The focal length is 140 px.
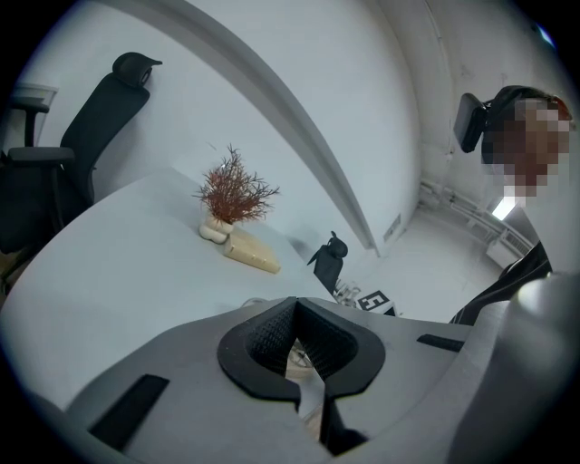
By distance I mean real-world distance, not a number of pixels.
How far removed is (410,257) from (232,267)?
3340mm

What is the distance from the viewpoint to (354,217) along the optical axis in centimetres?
164.6

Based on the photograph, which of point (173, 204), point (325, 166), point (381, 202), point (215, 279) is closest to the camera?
point (215, 279)

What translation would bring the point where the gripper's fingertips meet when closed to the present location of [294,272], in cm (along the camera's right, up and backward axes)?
(-0.5, -16.5, -57.3)

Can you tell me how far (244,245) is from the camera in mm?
436

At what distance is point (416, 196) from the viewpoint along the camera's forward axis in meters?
2.180

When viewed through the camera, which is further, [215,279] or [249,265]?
[249,265]

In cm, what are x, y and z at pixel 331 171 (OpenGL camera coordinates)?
(32.6, 50.3, -111.0)

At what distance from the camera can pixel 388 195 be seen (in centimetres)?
154.8

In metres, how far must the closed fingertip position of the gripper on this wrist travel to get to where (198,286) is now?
0.245

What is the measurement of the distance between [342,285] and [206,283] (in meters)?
2.582

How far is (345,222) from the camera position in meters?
1.619

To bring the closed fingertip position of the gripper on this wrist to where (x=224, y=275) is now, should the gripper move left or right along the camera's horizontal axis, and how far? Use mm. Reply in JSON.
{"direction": "left", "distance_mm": 186}

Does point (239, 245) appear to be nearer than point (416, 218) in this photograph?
Yes

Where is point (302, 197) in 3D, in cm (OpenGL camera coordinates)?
(7.4, 27.5, -112.9)

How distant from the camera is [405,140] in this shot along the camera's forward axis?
119.9 centimetres

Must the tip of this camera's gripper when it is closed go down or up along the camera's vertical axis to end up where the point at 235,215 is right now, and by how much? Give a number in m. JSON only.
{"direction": "up", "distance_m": 0.097}

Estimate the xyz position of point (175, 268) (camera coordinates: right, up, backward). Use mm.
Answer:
(-240, -79, -223)

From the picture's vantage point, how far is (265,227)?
1.025m

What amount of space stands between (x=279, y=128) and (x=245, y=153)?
27.8 cm

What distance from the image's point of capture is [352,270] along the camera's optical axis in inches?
96.66

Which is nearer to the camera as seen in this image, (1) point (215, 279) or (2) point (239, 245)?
(1) point (215, 279)

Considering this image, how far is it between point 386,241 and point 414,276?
992mm

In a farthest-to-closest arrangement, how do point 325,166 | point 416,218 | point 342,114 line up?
1. point 416,218
2. point 325,166
3. point 342,114

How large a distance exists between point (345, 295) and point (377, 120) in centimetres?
253.9

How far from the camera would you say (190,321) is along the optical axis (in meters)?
0.167

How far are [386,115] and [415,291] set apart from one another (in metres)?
2.978
